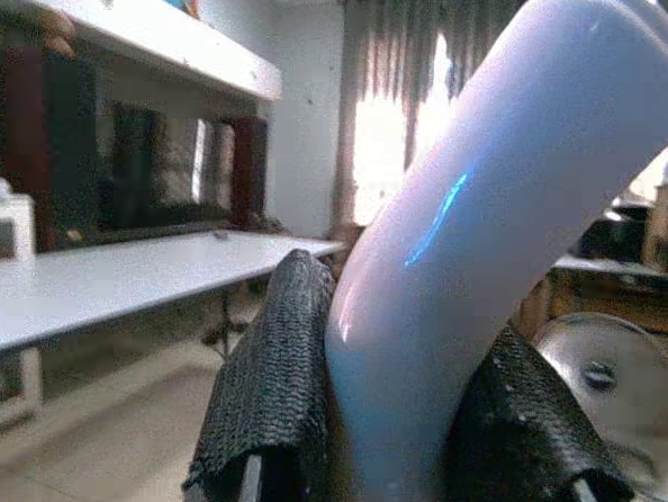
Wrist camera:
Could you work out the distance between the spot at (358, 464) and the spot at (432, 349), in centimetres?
2.1 cm.
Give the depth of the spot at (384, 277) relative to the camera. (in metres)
0.065 m.
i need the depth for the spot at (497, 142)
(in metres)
0.061 m.
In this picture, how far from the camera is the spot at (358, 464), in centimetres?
6.7 cm.
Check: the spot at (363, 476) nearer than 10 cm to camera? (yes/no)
Yes.
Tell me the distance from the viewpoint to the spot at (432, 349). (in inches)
2.4 in.
